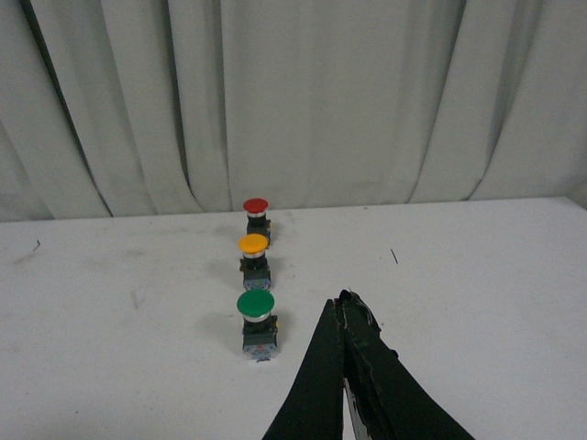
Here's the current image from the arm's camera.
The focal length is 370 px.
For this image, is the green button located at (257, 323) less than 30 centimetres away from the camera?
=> Nope.
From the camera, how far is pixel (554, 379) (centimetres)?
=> About 37.4 centimetres.
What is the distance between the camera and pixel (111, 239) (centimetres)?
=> About 62.1 centimetres.
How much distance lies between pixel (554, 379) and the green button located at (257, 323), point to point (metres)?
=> About 0.312 metres.
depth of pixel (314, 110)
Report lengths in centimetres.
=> About 57.6 centimetres.
